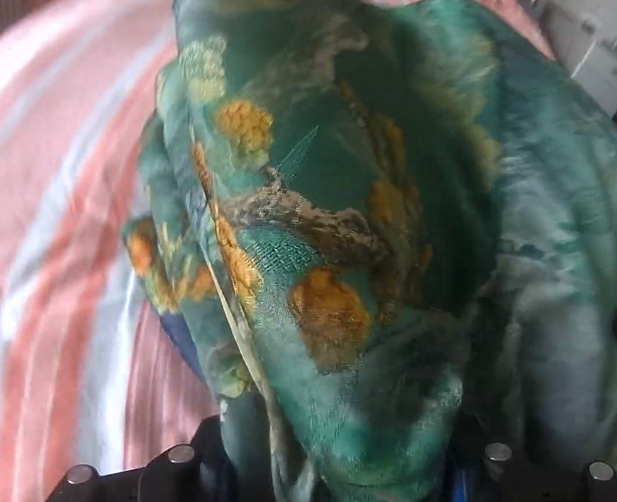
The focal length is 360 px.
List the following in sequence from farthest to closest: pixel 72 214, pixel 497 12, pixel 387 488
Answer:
1. pixel 497 12
2. pixel 72 214
3. pixel 387 488

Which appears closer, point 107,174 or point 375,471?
point 375,471

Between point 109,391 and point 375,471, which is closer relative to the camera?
point 375,471

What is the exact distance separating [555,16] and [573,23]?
16.0 cm

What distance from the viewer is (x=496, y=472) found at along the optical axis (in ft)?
0.204

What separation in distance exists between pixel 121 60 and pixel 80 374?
367 millimetres

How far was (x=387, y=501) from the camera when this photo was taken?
0.066 meters

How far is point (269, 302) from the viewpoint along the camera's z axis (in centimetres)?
7.7

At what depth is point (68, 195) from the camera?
0.715ft

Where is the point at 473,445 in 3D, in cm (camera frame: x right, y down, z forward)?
(4.1, 4.8, 7.5)

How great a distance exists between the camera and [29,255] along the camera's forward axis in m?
0.187

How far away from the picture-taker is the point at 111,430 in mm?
140

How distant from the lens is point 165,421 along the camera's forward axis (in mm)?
149

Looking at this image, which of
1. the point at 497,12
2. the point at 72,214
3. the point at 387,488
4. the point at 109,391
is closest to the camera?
the point at 387,488

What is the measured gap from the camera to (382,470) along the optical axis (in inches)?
2.61

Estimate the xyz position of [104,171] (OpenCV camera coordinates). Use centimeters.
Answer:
(-15.2, -6.2, 23.5)

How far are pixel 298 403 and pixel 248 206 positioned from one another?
4.5 centimetres

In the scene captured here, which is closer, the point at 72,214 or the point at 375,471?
the point at 375,471

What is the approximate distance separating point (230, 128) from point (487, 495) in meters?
0.105

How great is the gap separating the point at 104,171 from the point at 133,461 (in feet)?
0.650

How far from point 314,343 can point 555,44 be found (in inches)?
81.92

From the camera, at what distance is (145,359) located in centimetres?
16.6

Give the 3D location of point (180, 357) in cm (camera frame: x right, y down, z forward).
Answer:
(-6.6, 5.2, 17.0)
